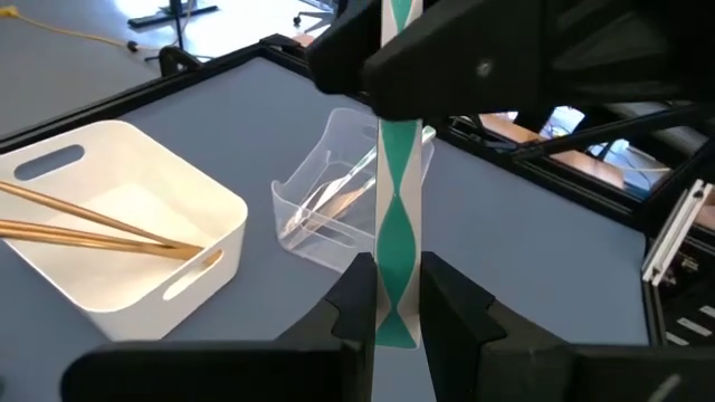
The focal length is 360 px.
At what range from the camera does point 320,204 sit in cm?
41.6

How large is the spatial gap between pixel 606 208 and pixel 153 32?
2.925 metres

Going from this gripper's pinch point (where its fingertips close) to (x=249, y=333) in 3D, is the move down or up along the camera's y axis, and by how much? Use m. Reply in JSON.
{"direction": "down", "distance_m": 0.096}

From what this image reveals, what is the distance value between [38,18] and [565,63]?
10.733ft

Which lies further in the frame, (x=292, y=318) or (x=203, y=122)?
(x=203, y=122)

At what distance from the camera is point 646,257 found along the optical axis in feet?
1.645

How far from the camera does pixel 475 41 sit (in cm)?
7.2

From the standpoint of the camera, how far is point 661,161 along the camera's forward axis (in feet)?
2.335

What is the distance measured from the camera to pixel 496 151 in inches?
23.28

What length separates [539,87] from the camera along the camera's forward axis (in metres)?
0.083

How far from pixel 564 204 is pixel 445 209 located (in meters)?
0.212

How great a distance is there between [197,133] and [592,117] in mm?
796

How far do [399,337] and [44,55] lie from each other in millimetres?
2799

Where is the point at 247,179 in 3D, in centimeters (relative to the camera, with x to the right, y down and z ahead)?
(-14.3, -3.2, 45.7)

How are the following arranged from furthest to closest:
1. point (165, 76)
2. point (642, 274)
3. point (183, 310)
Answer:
1. point (165, 76)
2. point (642, 274)
3. point (183, 310)

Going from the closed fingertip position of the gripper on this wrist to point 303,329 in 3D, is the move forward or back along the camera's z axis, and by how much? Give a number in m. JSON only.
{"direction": "back", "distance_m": 0.048}

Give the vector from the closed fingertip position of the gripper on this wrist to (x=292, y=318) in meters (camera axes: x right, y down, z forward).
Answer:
(-0.075, 0.088, 0.231)

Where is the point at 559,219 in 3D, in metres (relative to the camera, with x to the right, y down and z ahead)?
(0.293, 0.022, 0.531)

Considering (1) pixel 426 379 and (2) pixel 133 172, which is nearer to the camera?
(1) pixel 426 379

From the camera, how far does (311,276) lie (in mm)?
376

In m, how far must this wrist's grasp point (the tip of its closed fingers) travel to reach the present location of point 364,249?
0.235

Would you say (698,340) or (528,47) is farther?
(698,340)

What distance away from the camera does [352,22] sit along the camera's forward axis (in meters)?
0.088

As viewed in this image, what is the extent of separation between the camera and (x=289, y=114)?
578mm

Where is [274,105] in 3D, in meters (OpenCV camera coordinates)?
(-0.141, -0.161, 0.587)

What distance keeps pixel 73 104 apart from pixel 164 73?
165.7cm

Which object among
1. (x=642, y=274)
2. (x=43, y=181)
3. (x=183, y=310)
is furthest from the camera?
(x=642, y=274)
